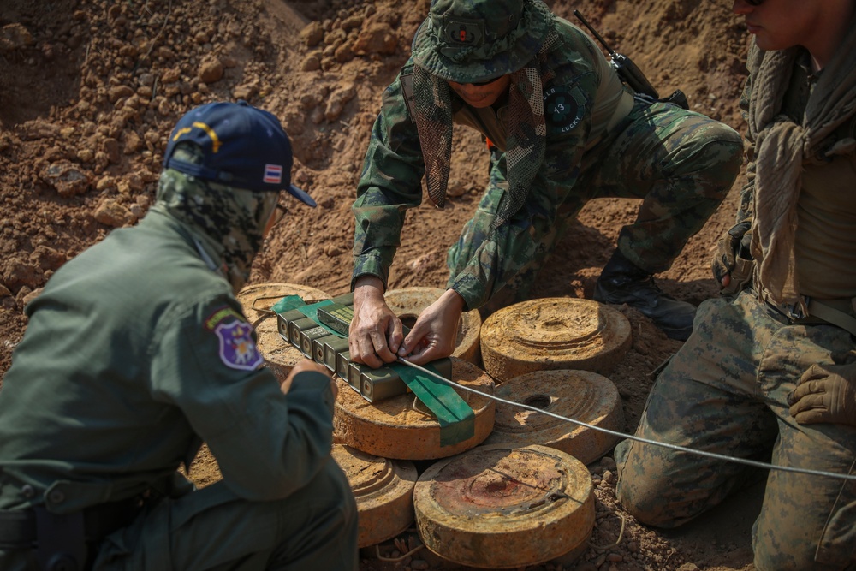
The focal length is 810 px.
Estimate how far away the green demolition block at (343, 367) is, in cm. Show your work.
Edges: (348, 350), (345, 381)
Actual size: about 13.8 cm
Size in the image = sqrt((348 - 345)^2 + (381 - 350)^2) = 31 px
Depth = focal length * actual size / size in the image = 810 * 13.8 / 31 = 360.6 cm
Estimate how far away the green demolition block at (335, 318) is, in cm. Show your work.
Edges: (317, 315), (353, 315)
Actual size: about 17.3 cm
Size in the image = 353 - 317 = 36 px
Depth = focal length * actual size / size in the image = 810 * 17.3 / 36 = 389.2 cm
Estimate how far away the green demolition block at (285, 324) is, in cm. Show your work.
Edges: (299, 311), (282, 338)
Actual size: about 15.8 cm
Size in the image = sqrt((299 - 282)^2 + (338 - 311)^2) = 32 px
Depth = focal length * actual size / size in the image = 810 * 15.8 / 32 = 399.9 cm
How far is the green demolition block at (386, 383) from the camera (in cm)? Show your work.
Edges: (360, 386), (406, 386)
Actual size: about 19.7 cm
Size in the image = 406 - 360 = 46 px
Depth = focal length * actual size / size in the image = 810 * 19.7 / 46 = 346.9 cm
